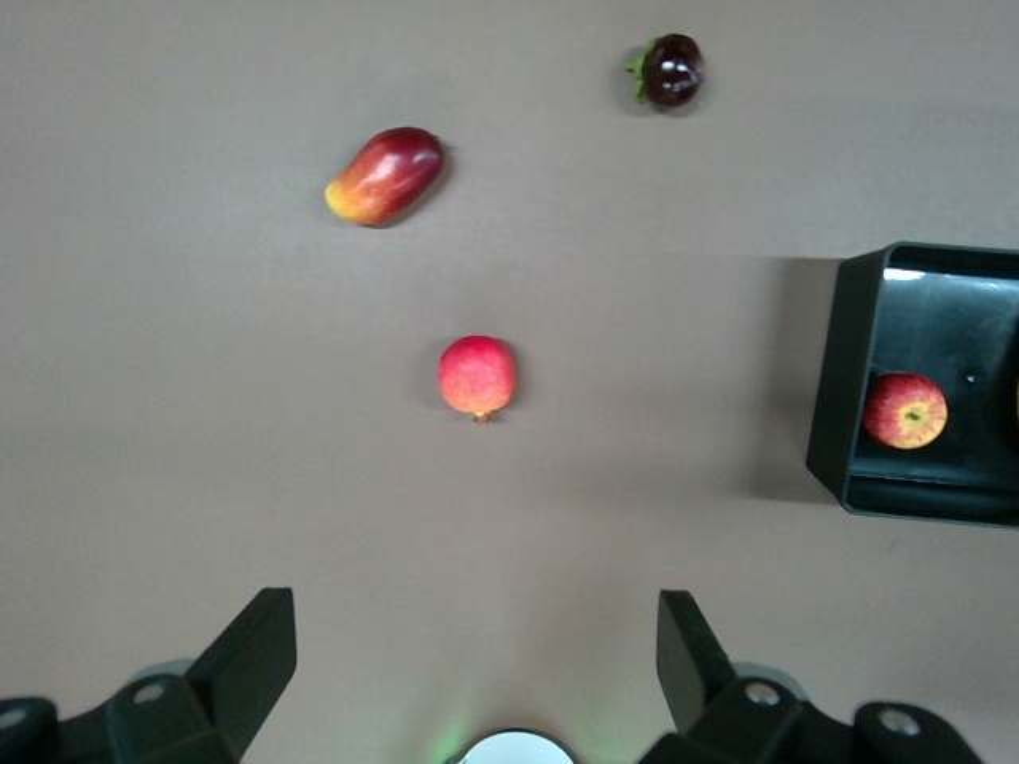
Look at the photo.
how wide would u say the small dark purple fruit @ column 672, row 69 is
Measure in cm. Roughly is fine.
6cm

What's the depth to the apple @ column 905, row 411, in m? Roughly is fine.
0.57m

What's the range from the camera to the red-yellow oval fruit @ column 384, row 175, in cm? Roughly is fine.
57cm

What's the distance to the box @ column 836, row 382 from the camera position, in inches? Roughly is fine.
23in

